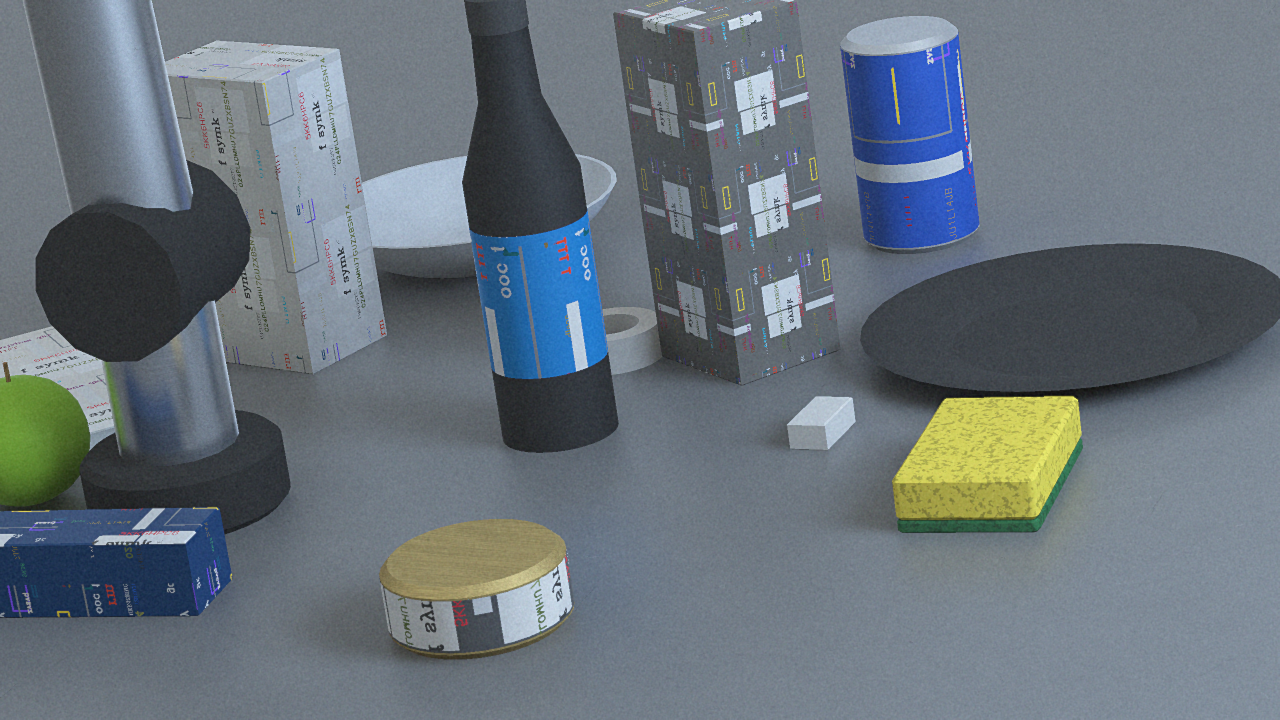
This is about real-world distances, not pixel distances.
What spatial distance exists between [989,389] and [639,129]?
242mm

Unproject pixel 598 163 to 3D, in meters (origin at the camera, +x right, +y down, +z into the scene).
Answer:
(-0.025, -0.117, 2.258)

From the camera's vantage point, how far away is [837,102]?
8.006ft

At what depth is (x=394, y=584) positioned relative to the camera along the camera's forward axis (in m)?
1.685

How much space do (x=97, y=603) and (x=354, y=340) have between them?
353 mm

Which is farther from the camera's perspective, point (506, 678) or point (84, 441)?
point (84, 441)

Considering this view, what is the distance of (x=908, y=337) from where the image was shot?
1.966m

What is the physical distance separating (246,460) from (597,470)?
0.173 metres

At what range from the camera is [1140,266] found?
6.635 ft

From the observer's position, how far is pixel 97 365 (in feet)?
6.907

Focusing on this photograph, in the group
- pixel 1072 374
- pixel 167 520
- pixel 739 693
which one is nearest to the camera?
pixel 739 693

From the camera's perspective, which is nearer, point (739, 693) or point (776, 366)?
point (739, 693)

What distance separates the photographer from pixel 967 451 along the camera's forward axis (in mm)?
1758

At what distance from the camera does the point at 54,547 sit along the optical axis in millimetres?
1777

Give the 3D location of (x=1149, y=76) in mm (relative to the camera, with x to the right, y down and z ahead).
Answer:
(322, -179, 2399)

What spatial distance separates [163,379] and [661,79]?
30.1 cm

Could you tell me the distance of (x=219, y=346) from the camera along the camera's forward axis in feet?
6.144
